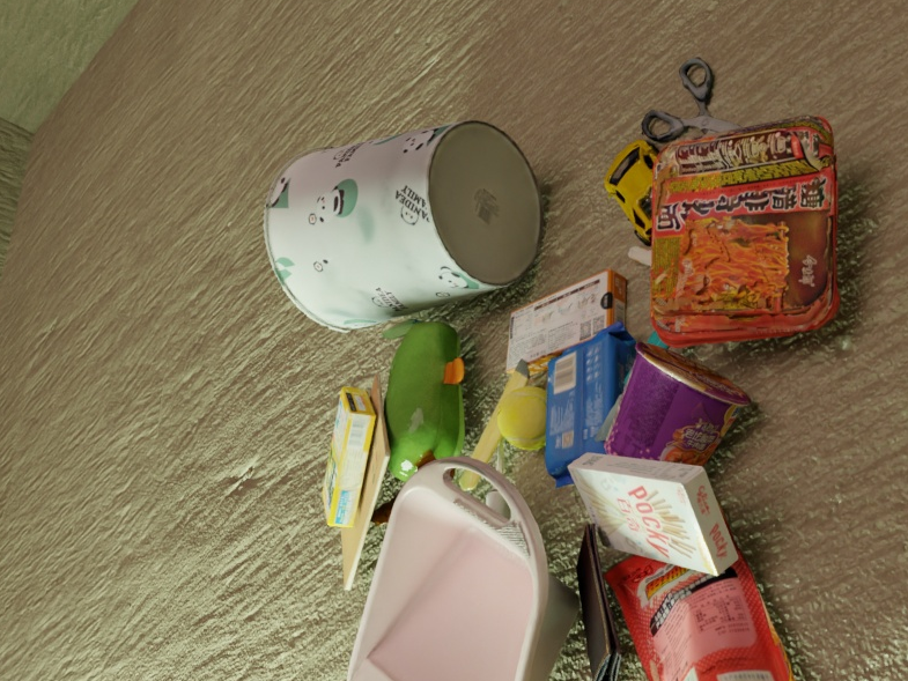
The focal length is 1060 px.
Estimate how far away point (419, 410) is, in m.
1.145
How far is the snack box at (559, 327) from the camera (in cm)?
111.8
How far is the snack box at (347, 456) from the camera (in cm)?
120.6
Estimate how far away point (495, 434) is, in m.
1.106
